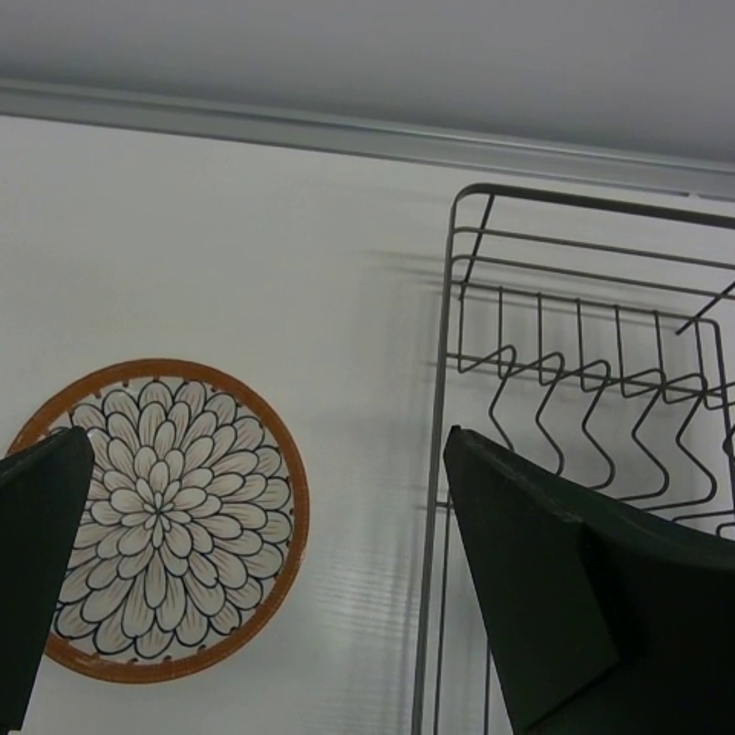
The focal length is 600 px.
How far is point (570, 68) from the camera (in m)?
0.508
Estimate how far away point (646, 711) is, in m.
0.070
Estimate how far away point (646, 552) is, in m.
0.070
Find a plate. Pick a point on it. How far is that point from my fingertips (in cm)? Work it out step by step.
Where the fingertips would meet: at (265, 443), depth ≈ 14.9 cm
Plate: at (192, 529), depth ≈ 40.6 cm
Forward = object depth − fingertip depth = 40.6 − 14.9 = 25.7 cm
Right of the fingertips ≈ -6.1 cm
Down from the fingertips ≈ 9.0 cm
Distance = √(forward² + right² + down²) = √(25.7² + (-6.1)² + 9.0²) = 27.9 cm
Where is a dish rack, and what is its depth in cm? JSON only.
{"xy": [608, 406], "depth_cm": 45.1}
